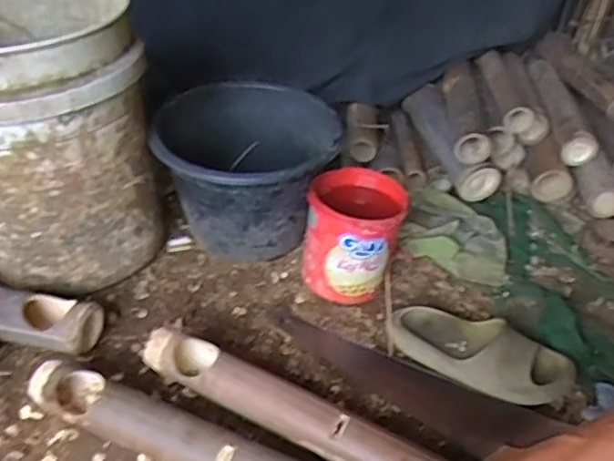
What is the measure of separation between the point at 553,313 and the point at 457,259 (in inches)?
6.98

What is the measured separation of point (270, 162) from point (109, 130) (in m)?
0.318

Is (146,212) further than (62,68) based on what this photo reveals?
Yes

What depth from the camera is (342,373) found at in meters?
0.805

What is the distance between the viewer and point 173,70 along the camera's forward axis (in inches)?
56.74

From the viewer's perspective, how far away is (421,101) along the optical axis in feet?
3.872

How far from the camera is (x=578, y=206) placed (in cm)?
115.1

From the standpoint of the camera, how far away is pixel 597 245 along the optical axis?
103.6 cm

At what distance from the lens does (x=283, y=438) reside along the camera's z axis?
2.293ft

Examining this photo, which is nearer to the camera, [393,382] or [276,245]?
[393,382]

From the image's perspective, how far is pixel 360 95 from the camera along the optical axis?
1.294 meters

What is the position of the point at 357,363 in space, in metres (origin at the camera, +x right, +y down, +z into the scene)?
(0.068, 0.178, 0.819)

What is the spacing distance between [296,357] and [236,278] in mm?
173

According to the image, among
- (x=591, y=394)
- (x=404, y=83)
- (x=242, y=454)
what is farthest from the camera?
(x=404, y=83)

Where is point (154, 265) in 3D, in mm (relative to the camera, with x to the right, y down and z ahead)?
(-239, 55, 953)

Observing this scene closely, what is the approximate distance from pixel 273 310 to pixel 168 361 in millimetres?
195

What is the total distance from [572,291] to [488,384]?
28.3 centimetres

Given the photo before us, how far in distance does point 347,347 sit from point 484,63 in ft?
2.202

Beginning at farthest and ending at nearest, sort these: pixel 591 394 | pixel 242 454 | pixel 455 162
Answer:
1. pixel 455 162
2. pixel 591 394
3. pixel 242 454

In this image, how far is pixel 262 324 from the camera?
34.51 inches

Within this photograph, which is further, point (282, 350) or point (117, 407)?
point (282, 350)

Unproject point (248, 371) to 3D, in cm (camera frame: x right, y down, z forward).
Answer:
(-6.9, 16.6, 71.7)

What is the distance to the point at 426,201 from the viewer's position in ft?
3.488
